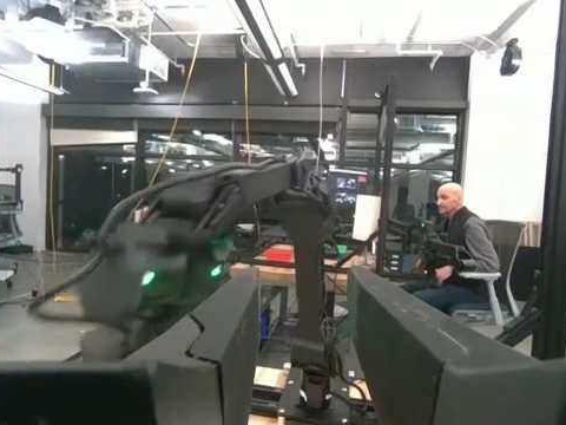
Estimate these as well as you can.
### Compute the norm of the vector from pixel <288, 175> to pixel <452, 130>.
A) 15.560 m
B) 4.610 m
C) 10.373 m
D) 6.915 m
B) 4.610 m

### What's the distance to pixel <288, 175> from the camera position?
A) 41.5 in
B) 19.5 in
B) 19.5 in

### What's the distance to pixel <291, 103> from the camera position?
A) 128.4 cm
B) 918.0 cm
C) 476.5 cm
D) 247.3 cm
C) 476.5 cm

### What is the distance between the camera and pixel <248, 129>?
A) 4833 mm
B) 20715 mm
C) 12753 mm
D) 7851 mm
A) 4833 mm

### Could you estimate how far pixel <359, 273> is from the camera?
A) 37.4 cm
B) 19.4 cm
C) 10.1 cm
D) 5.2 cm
C) 10.1 cm

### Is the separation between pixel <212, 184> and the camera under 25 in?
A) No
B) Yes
B) Yes

